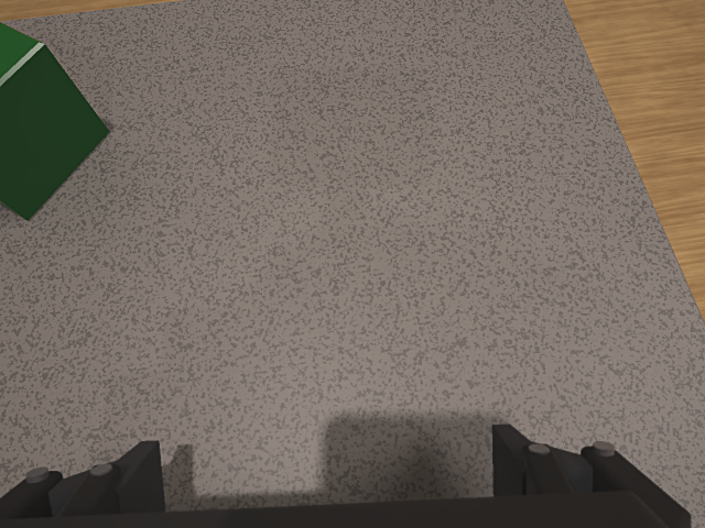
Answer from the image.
Is the spot at (355, 202) located more distant from the camera compared to the spot at (494, 39)?
Answer: no
What's the camera's distance to the spot at (306, 45)? Give it in mm. A rough figure will do.
Answer: roughly 227 millimeters
Determine whether the spot at (579, 134) is located at a distance greater than 100 millimeters from the camera.
Answer: yes
The spot at (355, 202) is how far from the spot at (429, 365)? Give it in mm. A rough figure will do.
Answer: roughly 69 millimeters
I want to know how far the spot at (566, 91) is from the camera. Give it in mm. A rough figure will do.
Answer: roughly 215 millimeters
Camera-to-spot at (62, 169) range? Give it in mm. A rough figure will do.
Answer: roughly 196 millimeters
